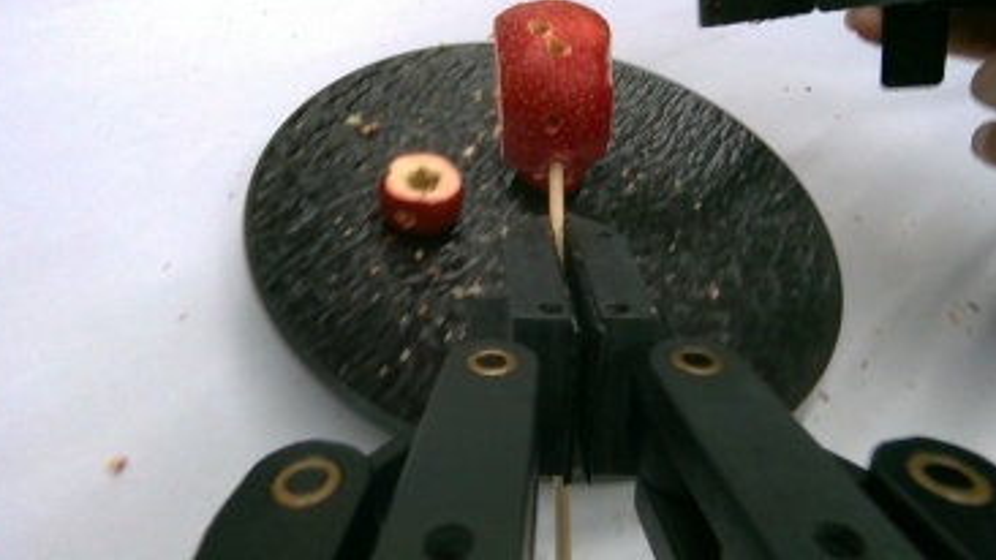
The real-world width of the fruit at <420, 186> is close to 3 centimeters.
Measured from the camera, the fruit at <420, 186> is 21 centimeters away.
